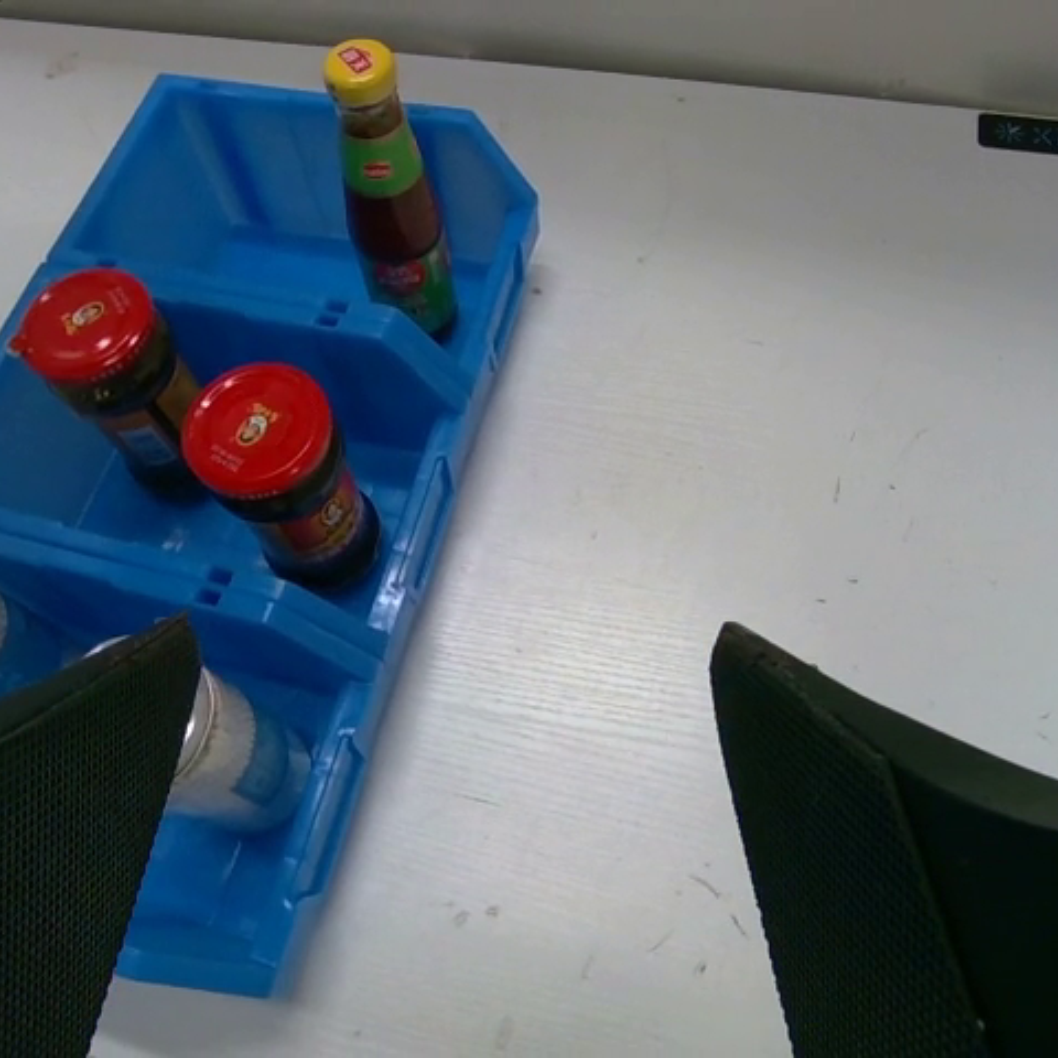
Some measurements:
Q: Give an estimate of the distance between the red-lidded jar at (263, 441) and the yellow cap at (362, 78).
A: Estimated: 17.1cm.
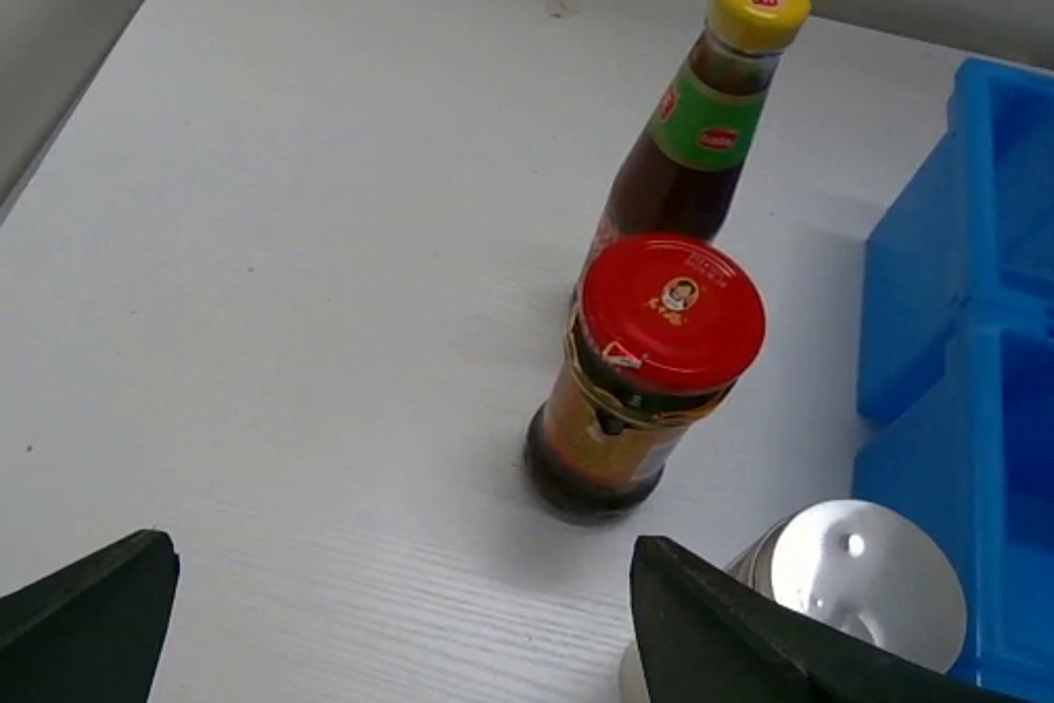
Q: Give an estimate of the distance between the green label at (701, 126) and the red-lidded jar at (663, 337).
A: Estimated: 9.6cm.
